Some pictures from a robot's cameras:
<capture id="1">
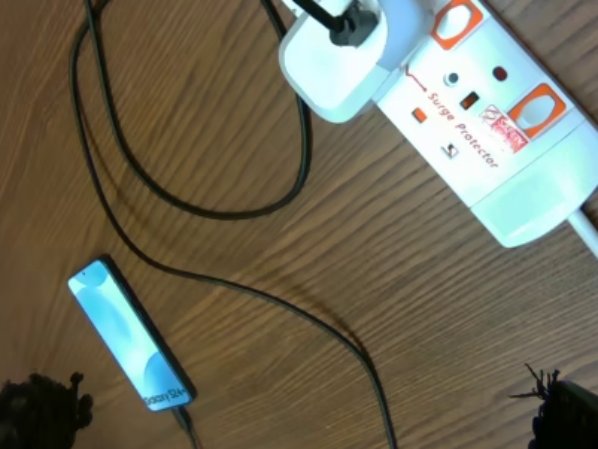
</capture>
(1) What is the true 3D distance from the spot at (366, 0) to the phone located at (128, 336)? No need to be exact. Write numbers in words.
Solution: fifteen inches
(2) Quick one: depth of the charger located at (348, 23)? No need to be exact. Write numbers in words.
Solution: eight inches
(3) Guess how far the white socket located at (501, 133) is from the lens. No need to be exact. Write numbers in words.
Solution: nine inches
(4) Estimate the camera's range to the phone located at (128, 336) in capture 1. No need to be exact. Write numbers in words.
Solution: eighteen inches
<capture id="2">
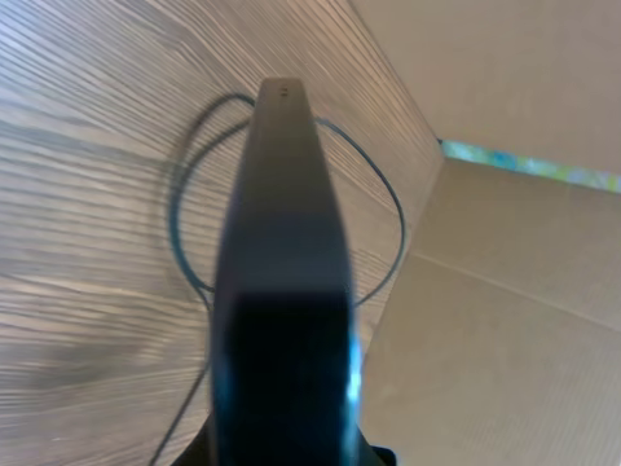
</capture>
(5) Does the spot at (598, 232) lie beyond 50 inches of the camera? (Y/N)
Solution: N
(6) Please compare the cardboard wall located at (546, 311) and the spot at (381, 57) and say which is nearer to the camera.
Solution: the spot at (381, 57)
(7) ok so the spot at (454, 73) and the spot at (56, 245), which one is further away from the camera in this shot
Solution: the spot at (454, 73)
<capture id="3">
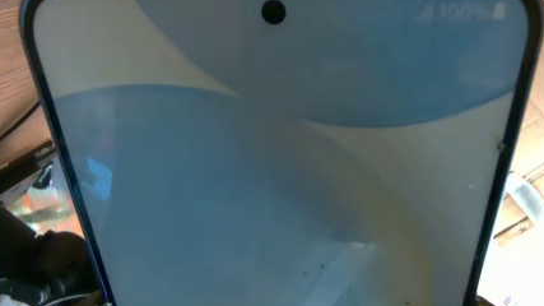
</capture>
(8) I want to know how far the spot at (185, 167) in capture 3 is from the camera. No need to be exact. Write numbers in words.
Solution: three inches
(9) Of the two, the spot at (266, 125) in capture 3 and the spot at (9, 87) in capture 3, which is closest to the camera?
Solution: the spot at (266, 125) in capture 3
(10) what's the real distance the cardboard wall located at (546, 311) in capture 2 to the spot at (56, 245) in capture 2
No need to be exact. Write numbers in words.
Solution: twenty-nine inches
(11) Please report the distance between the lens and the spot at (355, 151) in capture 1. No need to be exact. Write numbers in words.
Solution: eleven inches
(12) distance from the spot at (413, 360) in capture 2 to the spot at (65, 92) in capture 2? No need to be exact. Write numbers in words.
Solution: twenty-nine inches
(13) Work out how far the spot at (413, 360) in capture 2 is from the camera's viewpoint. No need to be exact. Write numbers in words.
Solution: thirty-two inches
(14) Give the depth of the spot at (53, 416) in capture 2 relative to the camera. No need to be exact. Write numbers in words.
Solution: thirteen inches
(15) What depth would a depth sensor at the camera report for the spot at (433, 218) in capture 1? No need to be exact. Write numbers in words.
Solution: eleven inches
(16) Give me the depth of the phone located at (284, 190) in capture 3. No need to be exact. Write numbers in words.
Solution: three inches
